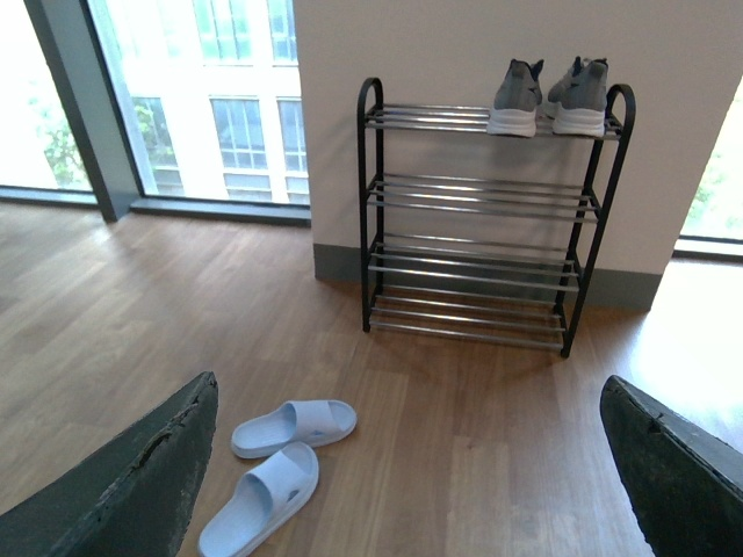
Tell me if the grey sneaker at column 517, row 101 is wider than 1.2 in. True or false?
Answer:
true
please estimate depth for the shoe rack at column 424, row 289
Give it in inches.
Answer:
50.4 in
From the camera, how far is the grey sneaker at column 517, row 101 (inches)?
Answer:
29.6 in
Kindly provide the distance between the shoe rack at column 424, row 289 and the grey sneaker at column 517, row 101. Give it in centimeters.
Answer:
62.1 cm
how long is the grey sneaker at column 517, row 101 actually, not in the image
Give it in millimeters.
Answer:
115 mm
